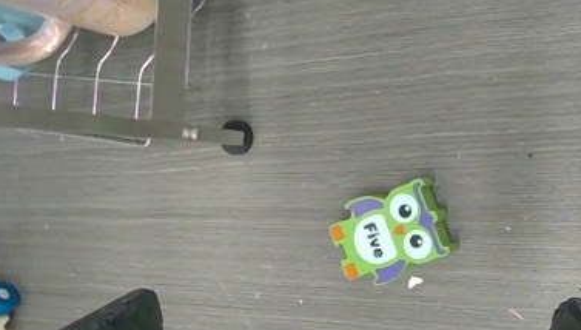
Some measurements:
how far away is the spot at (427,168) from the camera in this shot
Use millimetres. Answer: approx. 404 mm
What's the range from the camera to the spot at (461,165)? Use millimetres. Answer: approx. 393 mm
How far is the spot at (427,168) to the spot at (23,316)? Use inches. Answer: approx. 14.9 in
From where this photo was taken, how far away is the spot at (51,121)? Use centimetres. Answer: approx. 32.4 cm
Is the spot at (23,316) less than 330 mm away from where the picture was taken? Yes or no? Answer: no
